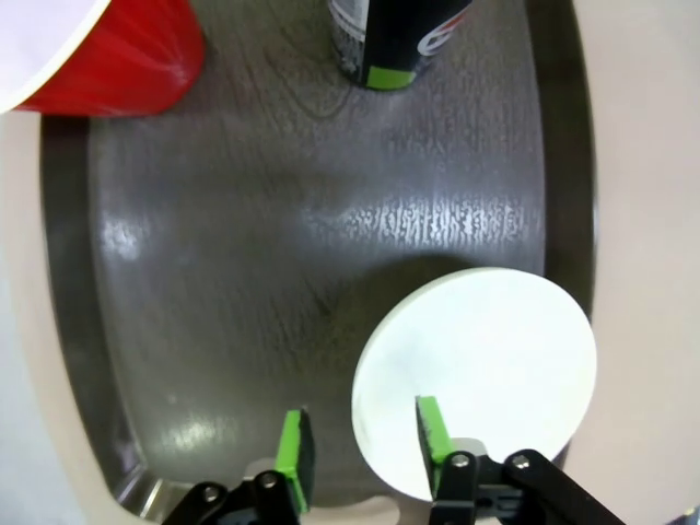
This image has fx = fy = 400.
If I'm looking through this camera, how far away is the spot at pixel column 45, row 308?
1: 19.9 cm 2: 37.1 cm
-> 1
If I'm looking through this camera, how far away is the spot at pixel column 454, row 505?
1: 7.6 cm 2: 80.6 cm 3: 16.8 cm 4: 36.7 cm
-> 1
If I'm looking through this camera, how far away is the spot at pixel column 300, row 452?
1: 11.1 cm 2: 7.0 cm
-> 1
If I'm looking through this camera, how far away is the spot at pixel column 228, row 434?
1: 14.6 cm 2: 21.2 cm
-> 2
